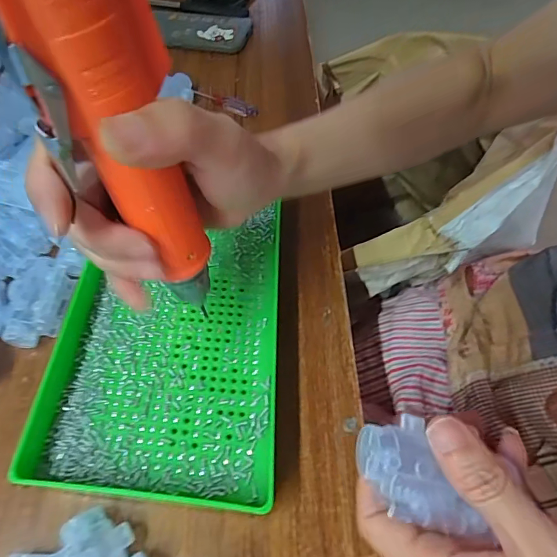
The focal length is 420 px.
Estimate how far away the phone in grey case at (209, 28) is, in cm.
60.4
